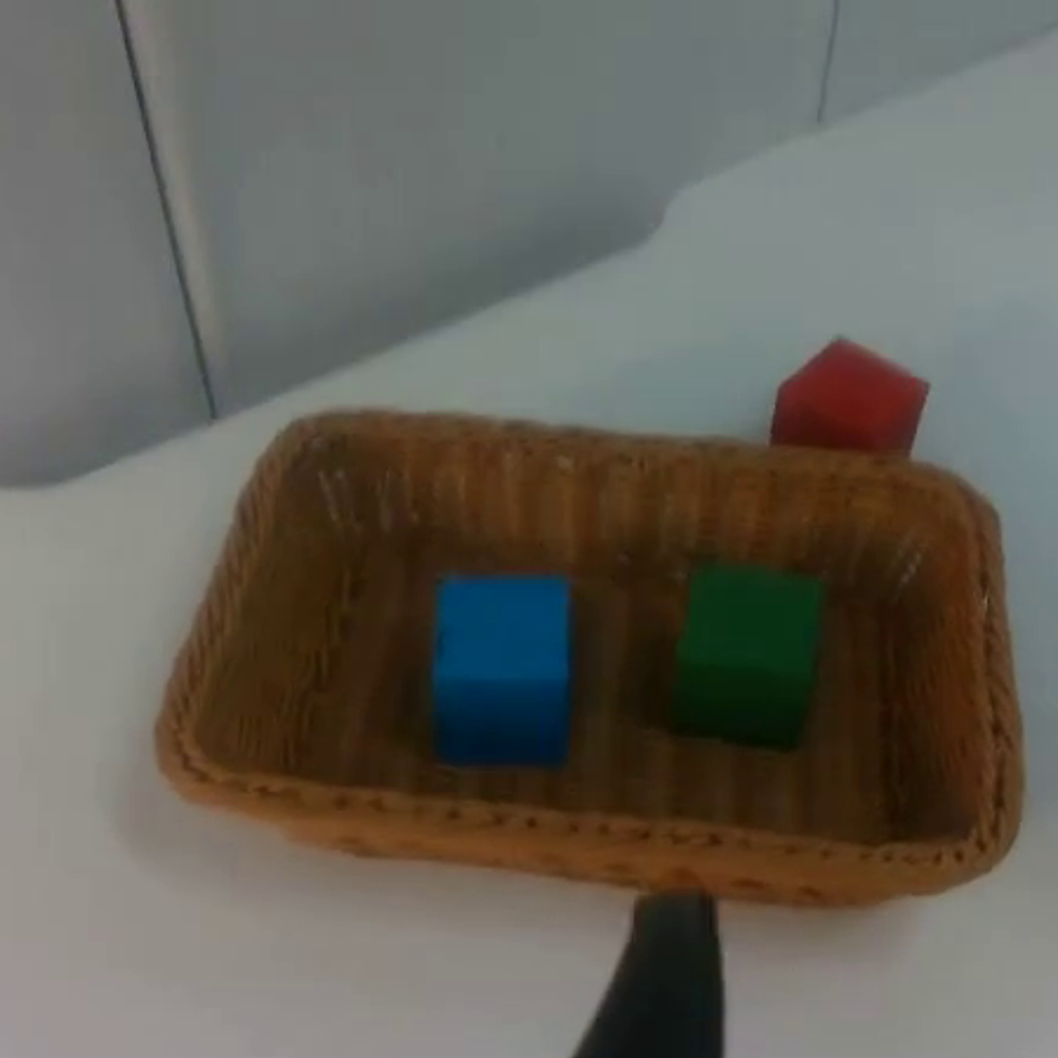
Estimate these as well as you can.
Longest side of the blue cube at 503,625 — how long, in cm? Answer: 7.0
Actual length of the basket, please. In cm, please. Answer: 29.1
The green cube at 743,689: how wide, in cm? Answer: 4.9
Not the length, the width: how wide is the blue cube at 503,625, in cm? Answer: 4.7
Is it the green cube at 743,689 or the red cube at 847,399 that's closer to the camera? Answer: green cube
